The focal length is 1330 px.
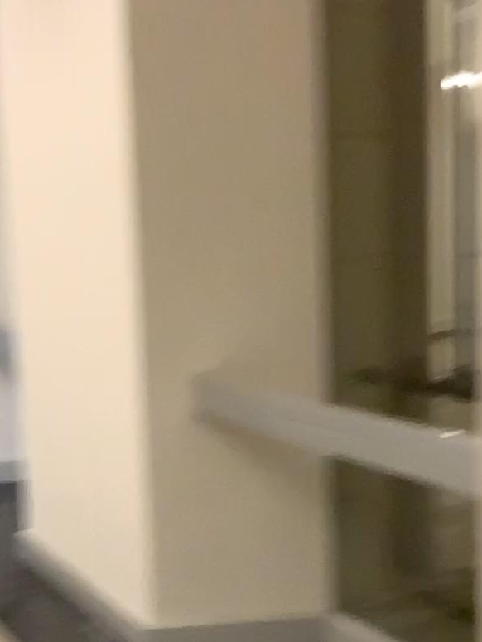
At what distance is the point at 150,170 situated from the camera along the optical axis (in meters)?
4.27

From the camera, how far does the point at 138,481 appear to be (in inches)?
172

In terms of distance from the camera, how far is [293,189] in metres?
4.35

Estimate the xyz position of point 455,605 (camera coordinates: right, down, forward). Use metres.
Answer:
(0.72, 0.95, 4.41)

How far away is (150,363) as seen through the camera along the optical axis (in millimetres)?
4318

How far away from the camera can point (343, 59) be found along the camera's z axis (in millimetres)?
4354

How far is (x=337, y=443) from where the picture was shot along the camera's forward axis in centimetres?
342

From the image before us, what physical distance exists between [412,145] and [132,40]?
96 centimetres

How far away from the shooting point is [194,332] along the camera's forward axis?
171 inches

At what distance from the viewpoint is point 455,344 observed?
4.13m

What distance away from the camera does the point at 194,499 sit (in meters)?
4.39

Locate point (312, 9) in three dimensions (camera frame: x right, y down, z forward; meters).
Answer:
(0.22, -0.97, 4.31)

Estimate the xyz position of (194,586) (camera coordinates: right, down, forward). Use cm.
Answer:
(-16, 90, 443)
